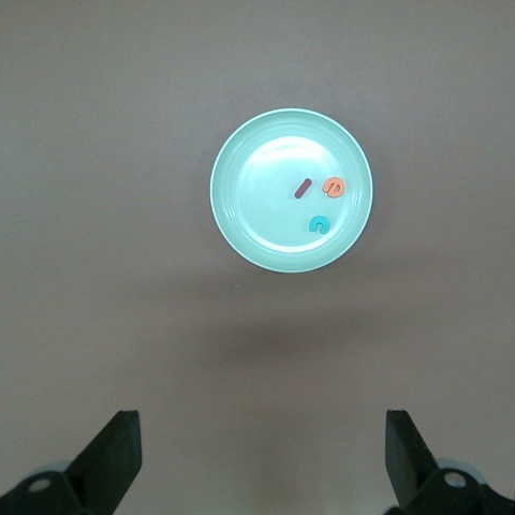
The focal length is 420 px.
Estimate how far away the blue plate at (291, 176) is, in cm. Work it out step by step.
Actual size ≈ 19.8 cm
Edge pixels: (291, 108), (291, 271)
Size in the image = 271 − 108 = 163 px
Depth = focal length × actual size / size in the image = 420 × 19.8 / 163 = 51.0 cm
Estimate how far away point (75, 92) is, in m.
0.502
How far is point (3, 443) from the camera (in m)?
0.588
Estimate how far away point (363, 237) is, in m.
0.542
